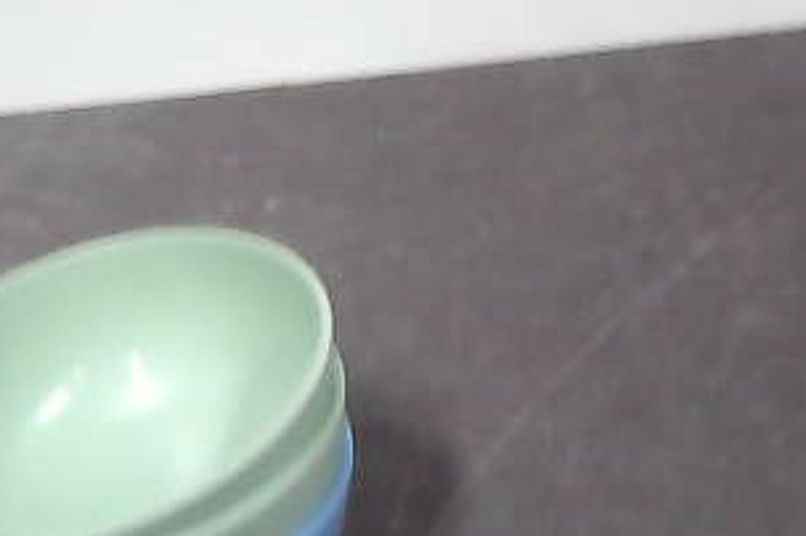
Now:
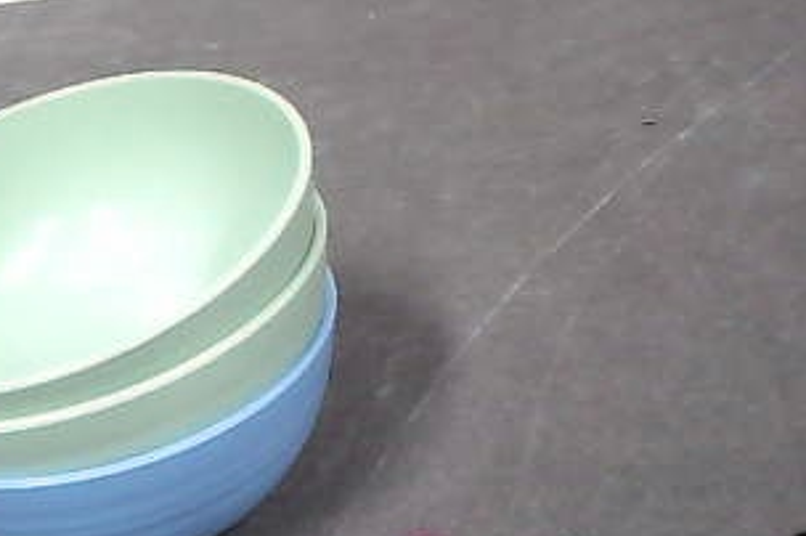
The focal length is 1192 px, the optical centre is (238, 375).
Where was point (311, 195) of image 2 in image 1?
[332, 362]
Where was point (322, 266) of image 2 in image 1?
[341, 423]
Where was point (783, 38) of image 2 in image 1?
[774, 172]
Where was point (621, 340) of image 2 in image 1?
[621, 478]
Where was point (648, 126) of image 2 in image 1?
[646, 258]
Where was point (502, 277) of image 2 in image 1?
[507, 409]
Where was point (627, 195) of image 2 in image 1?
[626, 329]
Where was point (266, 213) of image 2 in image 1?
[289, 377]
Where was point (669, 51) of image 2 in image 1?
[666, 182]
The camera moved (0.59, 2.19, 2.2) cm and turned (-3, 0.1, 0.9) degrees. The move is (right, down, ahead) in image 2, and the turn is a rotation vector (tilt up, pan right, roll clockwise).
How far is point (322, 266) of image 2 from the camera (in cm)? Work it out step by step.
In image 1: (341, 423)
Lens distortion: small
Without the rotation = (341, 423) rotated by (3, -0.1, -0.9) degrees = (339, 359)
Shift in y = 359 - 266 = 93 px
Pixels from centre = 359 - 375 = -16 px
Depth = (focal length * move down - pixels from centre * move ahead) / shift = (1192 * 2.19 - (-16) * 2.2) / 93 = (2610.48 - (-35.2)) / 93 = 2645.68 / 93 = 28.4 cm
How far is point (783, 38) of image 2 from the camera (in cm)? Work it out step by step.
In image 1: (774, 172)
Lens distortion: small
Without the rotation = (774, 172) rotated by (3, -0.1, -0.9) degrees = (773, 99)
Shift in y = 99 - 38 = 61 px
Pixels from centre = 99 - 375 = -276 px
Depth = (focal length * move down - pixels from centre * move ahead) / shift = (1192 * 2.19 - (-276) * 2.2) / 61 = (2610.48 - (-607.2)) / 61 = 3217.68 / 61 = 52.7 cm
